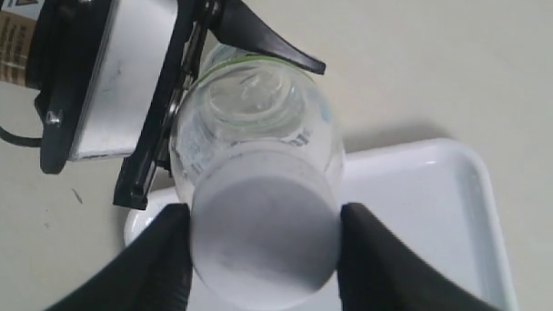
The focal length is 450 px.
What lateral correction lines the TCP up with the tray near (426,212)? For the tray near (426,212): 0.120 metres right.
How far does the hand need to go straight ahead to be even with the tray near (426,212)? The tray near (426,212): 0.177 metres.
